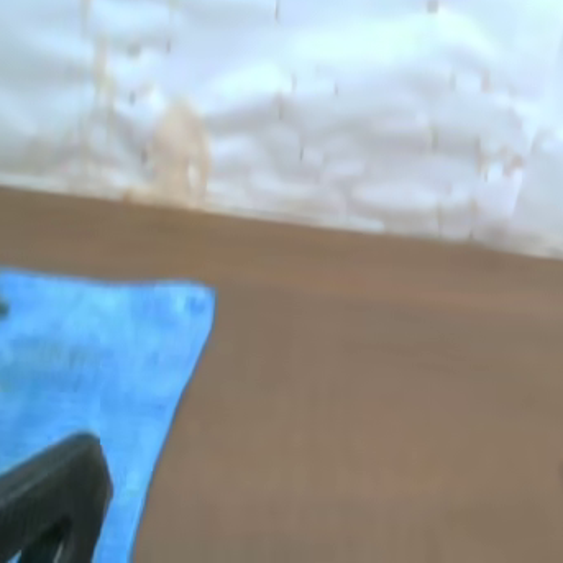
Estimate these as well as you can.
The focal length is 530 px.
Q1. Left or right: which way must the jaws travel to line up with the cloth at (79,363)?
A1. With respect to the fingers, the cloth is located on the left.

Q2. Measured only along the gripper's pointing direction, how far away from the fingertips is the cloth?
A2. To be level with the cloth, the gripper must still advance 209 mm.

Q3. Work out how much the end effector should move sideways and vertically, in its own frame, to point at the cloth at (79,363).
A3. The in-plane displacement from the gripper axis to the cloth at (79,363) amounts to 198 mm to the left and 143 mm down.

